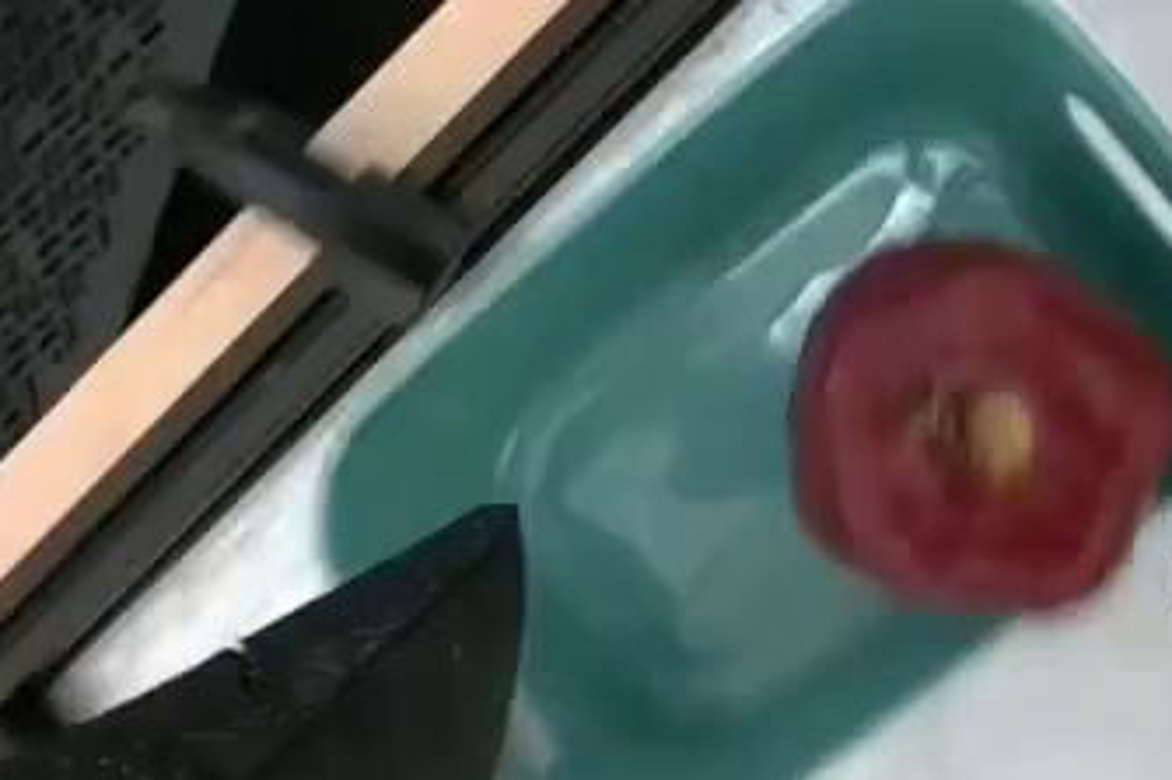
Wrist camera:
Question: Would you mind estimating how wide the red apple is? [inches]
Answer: 2.1

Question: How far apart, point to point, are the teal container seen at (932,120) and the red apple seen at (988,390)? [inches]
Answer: 3.1

